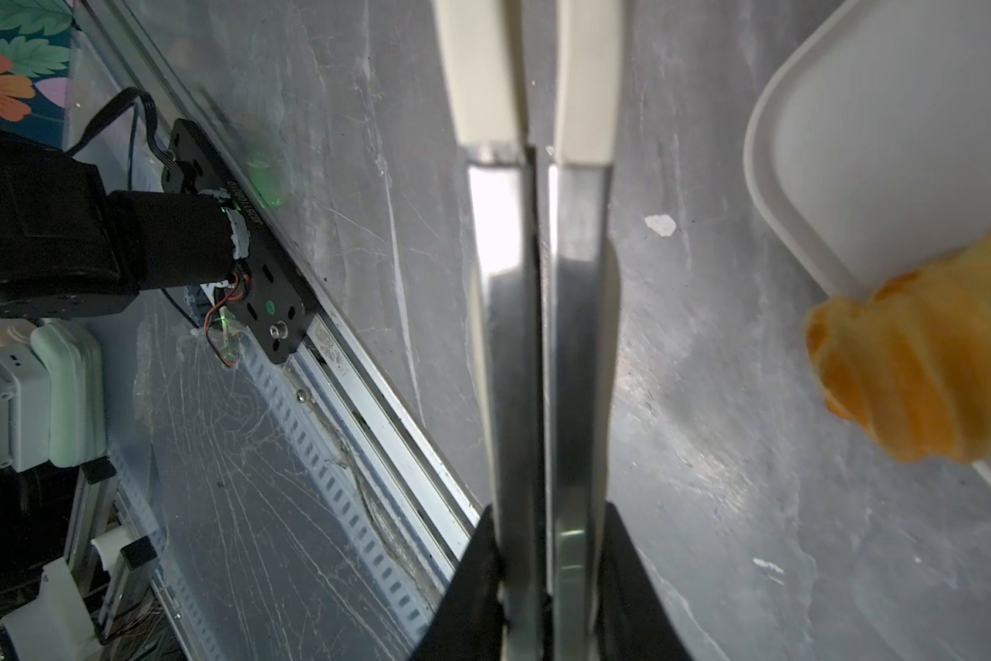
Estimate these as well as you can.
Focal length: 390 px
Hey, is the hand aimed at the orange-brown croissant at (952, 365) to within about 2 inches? No.
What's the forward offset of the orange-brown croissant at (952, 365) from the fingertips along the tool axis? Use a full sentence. To be level with the orange-brown croissant at (952, 365), the gripper must still advance 24 millimeters.
